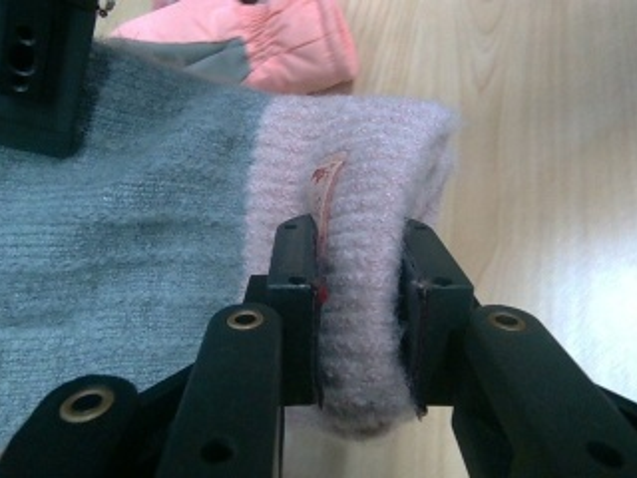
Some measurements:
**Please determine how far apart the small tag at pixel x=327, y=190 and the point at x=369, y=371 are. Roughly is fine.**
4 centimetres

**Check: the small tag at pixel x=327, y=190 nearer than 6 centimetres to camera? True or false?**
False

**Which is nearer in depth, the point at x=377, y=273 or the point at x=357, y=66?**
The point at x=377, y=273

**Distance, the point at x=208, y=210 to the point at x=213, y=351? Roughly is fine.**
7 centimetres

**What is the distance between the point at x=377, y=273 and the point at x=492, y=130, measured point to point? Roughly is fine.**
20 centimetres

**Distance from camera to the point at x=208, y=210 minus distance to the point at x=379, y=289: what is it? Roughly is fine.**
4 centimetres

**closer one? the point at x=492, y=130 / the point at x=213, y=351**
The point at x=213, y=351

**What's the straight distance from the point at x=357, y=66 over to the point at x=379, y=289? Roughly is fine.**
24 centimetres

